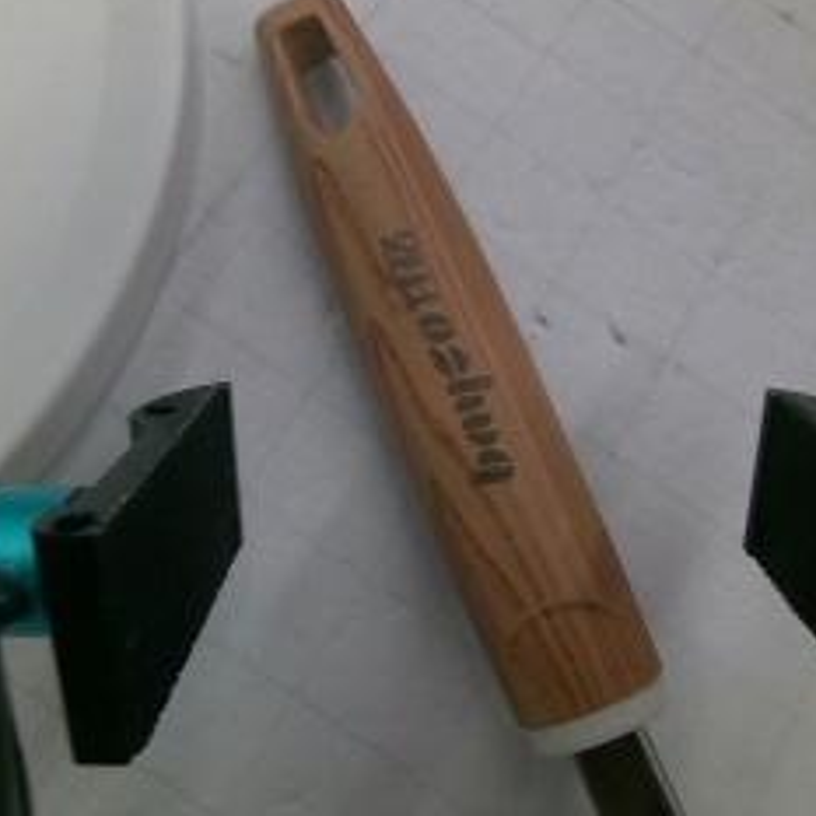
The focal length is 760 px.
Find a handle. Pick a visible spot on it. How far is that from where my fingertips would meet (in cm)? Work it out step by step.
Where the fingertips would meet: pixel (485, 446), depth ≈ 11.4 cm
Handle: pixel (432, 344), depth ≈ 10.7 cm
Forward = object depth - fingertip depth = 10.7 - 11.4 = -0.7 cm
Right of the fingertips ≈ -0.8 cm
Down from the fingertips ≈ -1.5 cm
Distance = √(forward² + right² + down²) = √((-0.7)² + (-0.8)² + (-1.5)²) = 1.8 cm
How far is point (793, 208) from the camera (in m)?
0.144
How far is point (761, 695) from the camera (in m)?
0.123
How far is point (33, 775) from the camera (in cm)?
10.5
